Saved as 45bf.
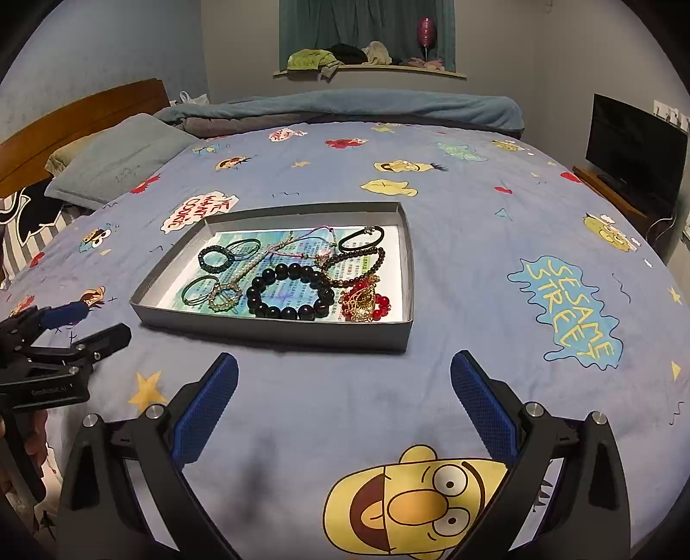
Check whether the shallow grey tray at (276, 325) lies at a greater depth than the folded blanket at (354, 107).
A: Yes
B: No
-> B
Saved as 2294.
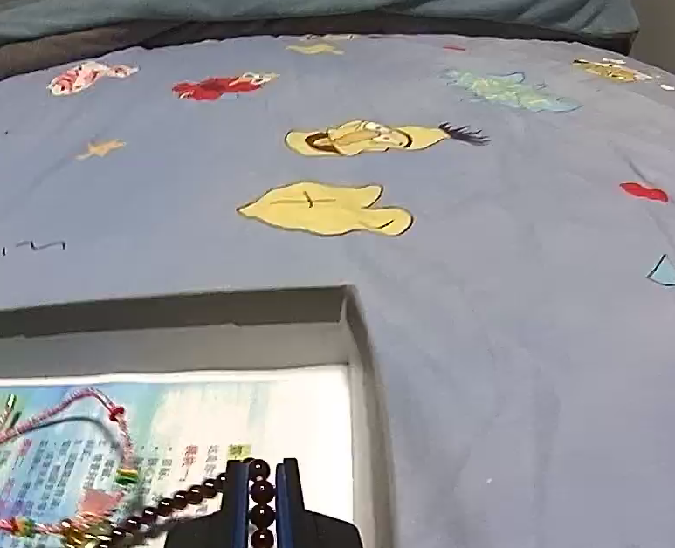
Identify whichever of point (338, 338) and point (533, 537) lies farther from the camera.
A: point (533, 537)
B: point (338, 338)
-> B
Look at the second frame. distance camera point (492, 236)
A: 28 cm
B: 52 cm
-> A
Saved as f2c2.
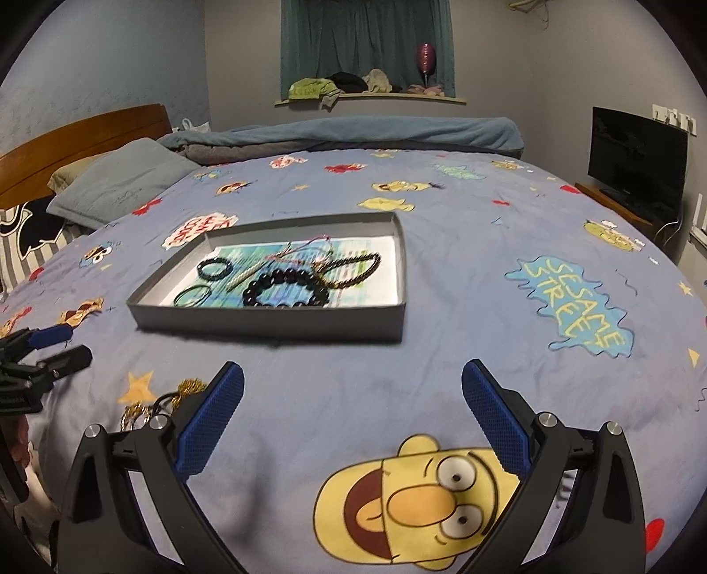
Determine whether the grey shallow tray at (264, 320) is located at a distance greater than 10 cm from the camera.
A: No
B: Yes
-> B
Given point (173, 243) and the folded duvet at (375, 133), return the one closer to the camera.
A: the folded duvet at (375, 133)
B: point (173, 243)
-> B
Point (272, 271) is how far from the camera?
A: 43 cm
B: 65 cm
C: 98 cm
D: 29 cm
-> D
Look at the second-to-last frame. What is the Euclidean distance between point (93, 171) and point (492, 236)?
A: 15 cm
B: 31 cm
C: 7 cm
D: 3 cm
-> B
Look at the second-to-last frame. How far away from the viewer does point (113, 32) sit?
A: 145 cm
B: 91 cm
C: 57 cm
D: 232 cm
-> B
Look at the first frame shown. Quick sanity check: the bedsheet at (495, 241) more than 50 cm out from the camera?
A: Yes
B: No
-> B
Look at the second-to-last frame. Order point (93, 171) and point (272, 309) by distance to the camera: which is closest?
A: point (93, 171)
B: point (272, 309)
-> B
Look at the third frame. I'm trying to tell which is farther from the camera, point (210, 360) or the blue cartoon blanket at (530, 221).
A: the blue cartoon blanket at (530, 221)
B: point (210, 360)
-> A
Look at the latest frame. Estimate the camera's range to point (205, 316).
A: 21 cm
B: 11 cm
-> A
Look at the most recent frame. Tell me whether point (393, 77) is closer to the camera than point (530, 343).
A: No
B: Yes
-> A
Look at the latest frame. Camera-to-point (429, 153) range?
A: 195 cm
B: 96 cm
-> B
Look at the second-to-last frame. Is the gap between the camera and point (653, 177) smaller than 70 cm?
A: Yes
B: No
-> A
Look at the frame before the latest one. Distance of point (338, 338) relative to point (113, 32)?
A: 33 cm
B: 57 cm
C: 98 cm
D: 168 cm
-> C
